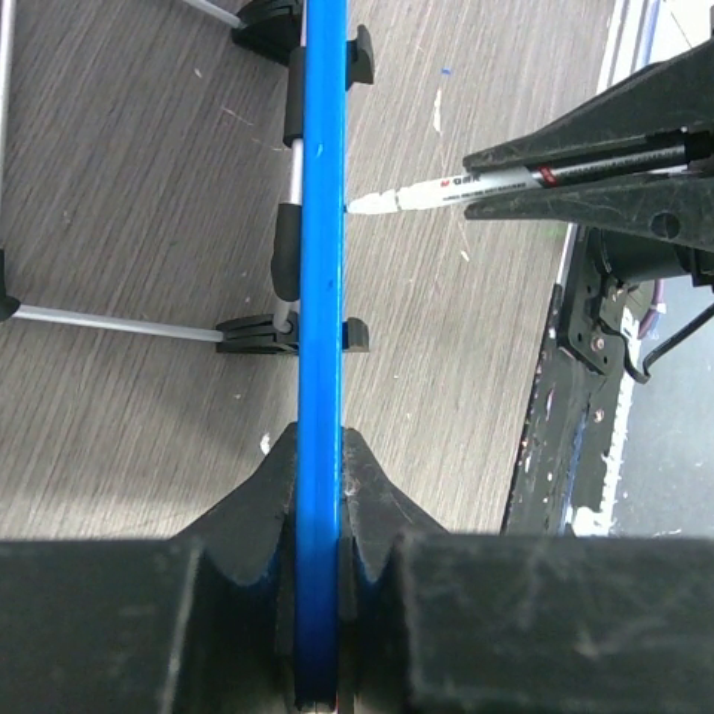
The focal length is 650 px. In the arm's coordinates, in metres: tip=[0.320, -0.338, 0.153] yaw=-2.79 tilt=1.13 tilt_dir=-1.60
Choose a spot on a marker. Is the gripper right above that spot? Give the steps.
Marker: pixel (665, 155)
Spot straight below the gripper: (111, 438)
Gap right in the image: about 0.105 m
Gap up in the image: about 0.087 m
Image right, in the arm's axes = (cos(yaw), sin(yaw)) = (cos(-2.79), sin(-2.79)) = (-0.939, -0.344)
Image up, in the arm's axes = (-sin(yaw), cos(yaw)) = (0.344, -0.939)
Move = gap right * image right + gap up * image up = 0.105 * (-0.939, -0.344) + 0.087 * (0.344, -0.939) = (-0.069, -0.118) m
Target = tip + move = (0.320, -0.338) + (-0.069, -0.118) = (0.251, -0.456) m
Distance to move = sqrt((-0.069)^2 + (-0.118)^2) = 0.137 m
Lined up (within 0.02 m)? 0.137 >= 0.02, so no
